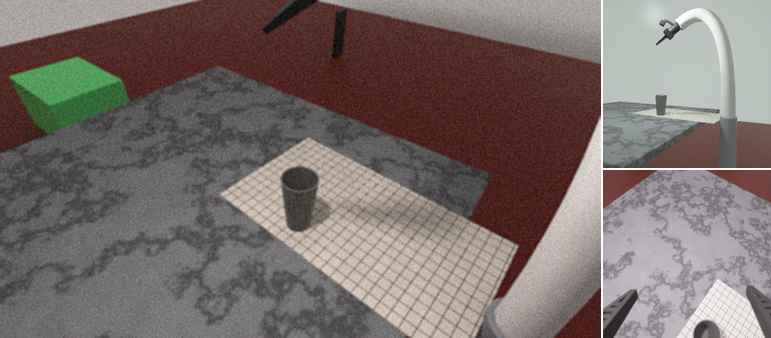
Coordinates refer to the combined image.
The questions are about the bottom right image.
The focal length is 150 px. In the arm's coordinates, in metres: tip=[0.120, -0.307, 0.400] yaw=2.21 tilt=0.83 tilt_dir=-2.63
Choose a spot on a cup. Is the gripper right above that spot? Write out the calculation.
Cup: at (706, 329)
Spot straight below the gripper: (685, 321)
Error right in the picture: about 0.067 m
Error up in the picture: about -0.025 m
Picture right, in the arm's axes = (cos(yaw), sin(yaw)) = (cos(2.21), sin(2.21)) = (-0.597, 0.803)
Picture up, in the arm's axes = (-sin(yaw), cos(yaw)) = (-0.803, -0.597)
Move = error right * picture right + error up * picture up = 0.067 * (-0.597, 0.803) + (-0.025) * (-0.803, -0.597) = (-0.020, 0.069) m
New position = tip + move = (0.120, -0.307) + (-0.020, 0.069) = (0.100, -0.238) m
Length of the move = sqrt((-0.020)^2 + 0.069^2) = 0.072 m
Lined up (within 0.02 m)? 0.072 >= 0.02, so no
